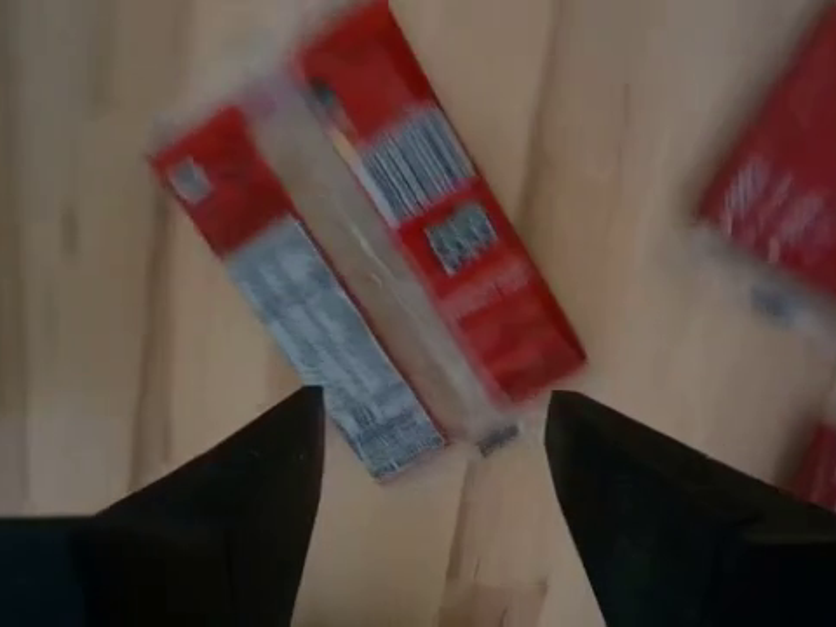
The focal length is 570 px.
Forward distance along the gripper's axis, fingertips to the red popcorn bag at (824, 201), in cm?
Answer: 9.4 centimetres.
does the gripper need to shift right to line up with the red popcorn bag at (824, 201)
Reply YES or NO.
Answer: YES
